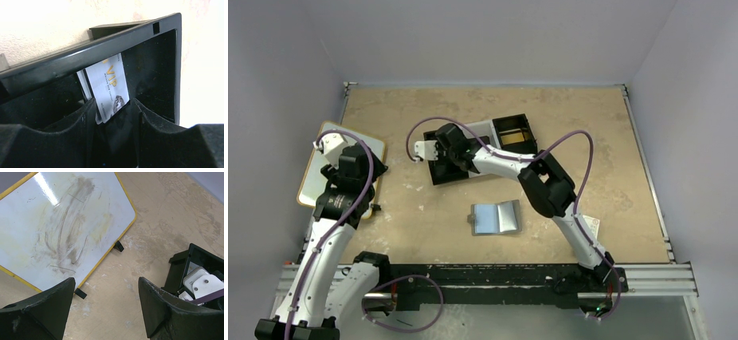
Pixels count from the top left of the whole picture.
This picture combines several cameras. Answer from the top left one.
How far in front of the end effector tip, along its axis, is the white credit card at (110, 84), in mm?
Approximately 20 mm.
